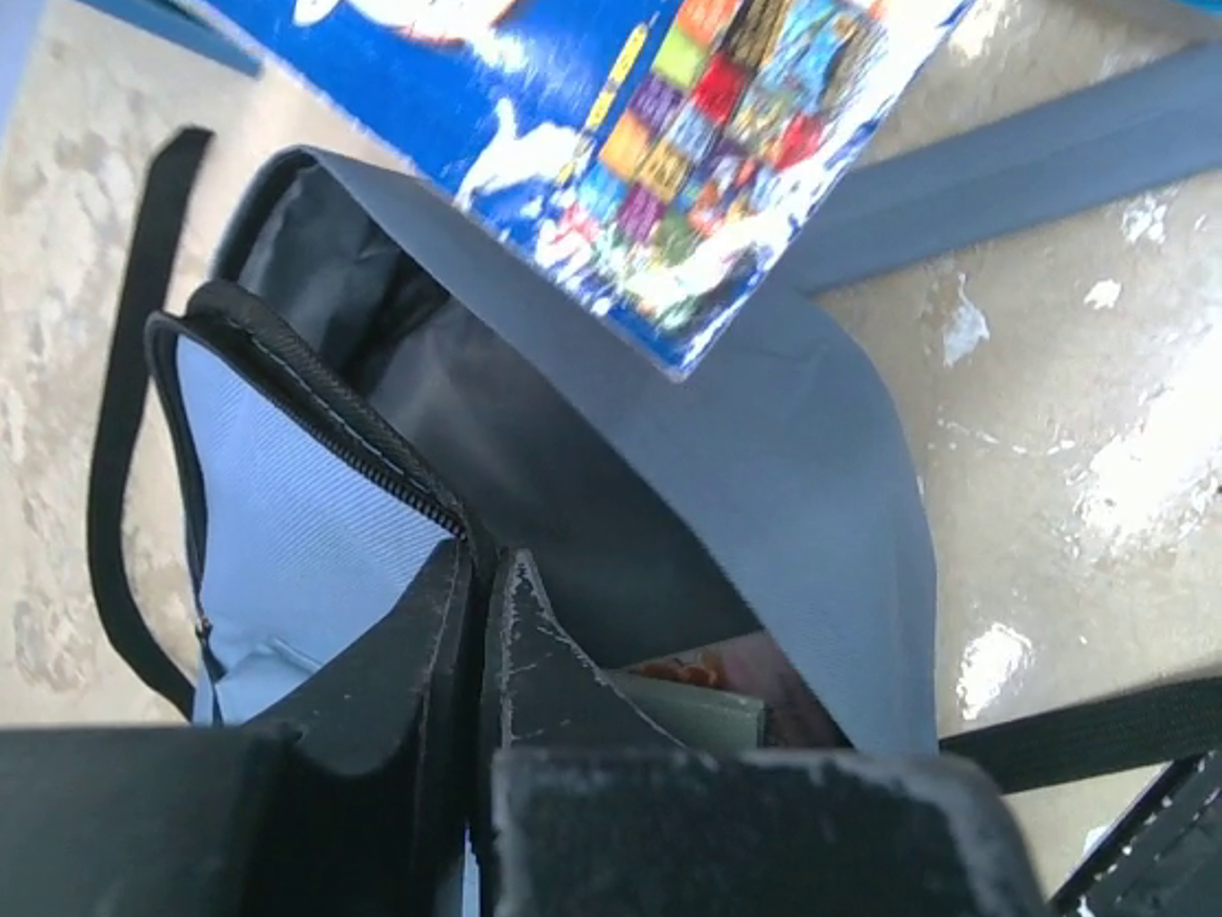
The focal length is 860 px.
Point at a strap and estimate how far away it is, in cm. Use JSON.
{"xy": [1170, 722], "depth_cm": 30.5}
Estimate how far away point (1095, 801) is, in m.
0.32
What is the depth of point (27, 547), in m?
0.56
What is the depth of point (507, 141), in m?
0.13
